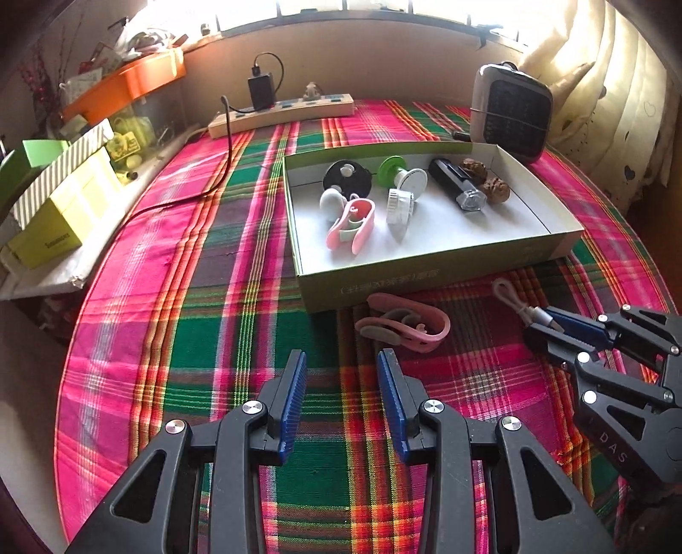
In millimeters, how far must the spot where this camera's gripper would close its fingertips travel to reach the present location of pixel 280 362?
37

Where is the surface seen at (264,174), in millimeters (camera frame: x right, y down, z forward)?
(-82, -125, 258)

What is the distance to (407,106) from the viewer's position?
414mm

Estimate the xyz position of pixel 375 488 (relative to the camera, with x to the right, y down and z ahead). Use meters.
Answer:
(0.017, 0.097, 0.101)

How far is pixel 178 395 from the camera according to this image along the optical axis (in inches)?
5.11

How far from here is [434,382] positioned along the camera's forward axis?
0.13 metres

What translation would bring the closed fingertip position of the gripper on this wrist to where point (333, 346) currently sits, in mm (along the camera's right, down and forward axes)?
(-4, -3, 16)

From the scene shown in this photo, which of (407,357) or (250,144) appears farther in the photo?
(250,144)

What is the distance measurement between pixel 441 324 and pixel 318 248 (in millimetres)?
100

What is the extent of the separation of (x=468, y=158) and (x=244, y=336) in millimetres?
274

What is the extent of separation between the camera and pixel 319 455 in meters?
0.11

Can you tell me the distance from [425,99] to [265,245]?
535 millimetres

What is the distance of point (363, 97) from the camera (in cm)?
46.9

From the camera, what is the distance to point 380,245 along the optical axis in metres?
0.19

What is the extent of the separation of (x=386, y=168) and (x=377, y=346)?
149 millimetres

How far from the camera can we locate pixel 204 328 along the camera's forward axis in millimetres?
156

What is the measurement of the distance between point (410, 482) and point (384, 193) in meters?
0.22

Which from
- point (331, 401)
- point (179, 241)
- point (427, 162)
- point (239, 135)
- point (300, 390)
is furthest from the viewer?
point (239, 135)

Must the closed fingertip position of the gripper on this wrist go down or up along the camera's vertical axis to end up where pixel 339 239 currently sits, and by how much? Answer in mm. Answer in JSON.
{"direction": "up", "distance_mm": 70}

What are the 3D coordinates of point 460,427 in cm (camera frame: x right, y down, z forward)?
(3.6, 4.1, 6.6)

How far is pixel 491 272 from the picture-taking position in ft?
0.54

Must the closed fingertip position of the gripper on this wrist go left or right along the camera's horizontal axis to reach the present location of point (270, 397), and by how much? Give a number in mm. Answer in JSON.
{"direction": "left", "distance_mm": 25}

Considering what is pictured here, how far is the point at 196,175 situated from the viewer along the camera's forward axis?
0.28 meters

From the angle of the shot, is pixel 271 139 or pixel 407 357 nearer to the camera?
pixel 407 357

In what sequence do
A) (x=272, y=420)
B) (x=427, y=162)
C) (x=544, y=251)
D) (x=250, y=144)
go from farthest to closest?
1. (x=250, y=144)
2. (x=427, y=162)
3. (x=544, y=251)
4. (x=272, y=420)

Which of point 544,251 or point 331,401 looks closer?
point 331,401

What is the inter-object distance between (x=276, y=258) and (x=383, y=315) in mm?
91
